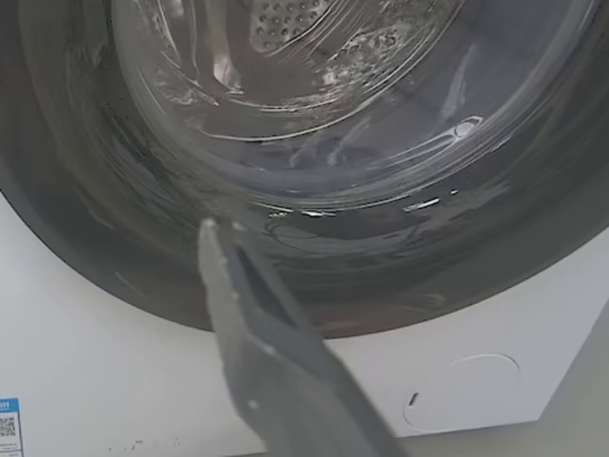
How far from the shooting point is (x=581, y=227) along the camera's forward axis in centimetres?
53.3

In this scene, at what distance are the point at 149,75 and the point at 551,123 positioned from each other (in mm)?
279

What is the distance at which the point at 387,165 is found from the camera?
513 millimetres

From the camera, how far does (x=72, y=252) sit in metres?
0.406

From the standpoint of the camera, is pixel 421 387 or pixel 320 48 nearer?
pixel 320 48

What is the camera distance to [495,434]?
80.0 cm

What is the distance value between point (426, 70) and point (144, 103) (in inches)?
8.64

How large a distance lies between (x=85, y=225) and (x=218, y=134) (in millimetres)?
119

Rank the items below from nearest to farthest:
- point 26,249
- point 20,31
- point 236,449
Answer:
point 20,31, point 26,249, point 236,449

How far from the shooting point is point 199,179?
17.26 inches

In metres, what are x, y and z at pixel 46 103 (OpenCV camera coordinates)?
(-0.147, -0.074, 0.348)

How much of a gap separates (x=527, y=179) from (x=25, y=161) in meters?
0.352

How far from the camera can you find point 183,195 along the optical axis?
431 millimetres

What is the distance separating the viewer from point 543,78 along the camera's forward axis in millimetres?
495

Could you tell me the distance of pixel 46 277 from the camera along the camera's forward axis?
0.450 m

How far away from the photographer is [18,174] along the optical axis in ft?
1.182

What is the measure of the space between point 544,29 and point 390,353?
30.9 cm

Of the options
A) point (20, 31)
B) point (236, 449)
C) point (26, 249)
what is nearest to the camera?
point (20, 31)

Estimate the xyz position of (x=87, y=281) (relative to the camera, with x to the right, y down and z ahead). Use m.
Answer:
(-0.145, 0.037, 0.422)

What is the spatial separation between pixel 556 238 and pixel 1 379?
1.445 ft

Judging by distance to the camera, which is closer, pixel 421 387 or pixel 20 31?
pixel 20 31

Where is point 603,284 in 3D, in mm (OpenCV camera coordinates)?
(259, 50, 685)

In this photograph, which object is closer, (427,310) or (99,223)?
(99,223)
